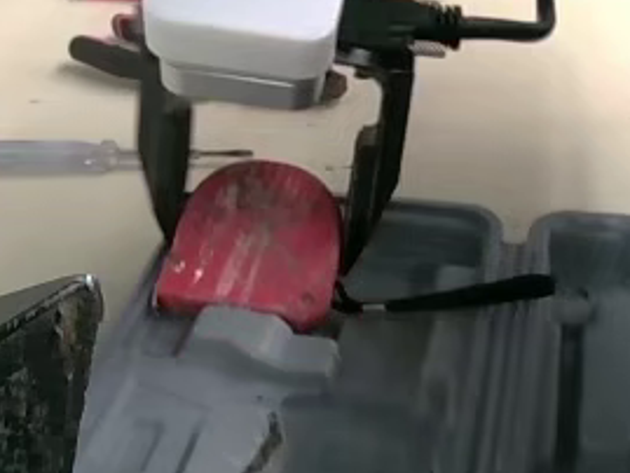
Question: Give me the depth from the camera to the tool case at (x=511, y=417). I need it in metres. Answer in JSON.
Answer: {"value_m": 0.261}

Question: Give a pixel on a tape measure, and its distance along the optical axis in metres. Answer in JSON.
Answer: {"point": [254, 247], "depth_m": 0.318}

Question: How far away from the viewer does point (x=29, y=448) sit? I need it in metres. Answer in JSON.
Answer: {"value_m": 0.081}

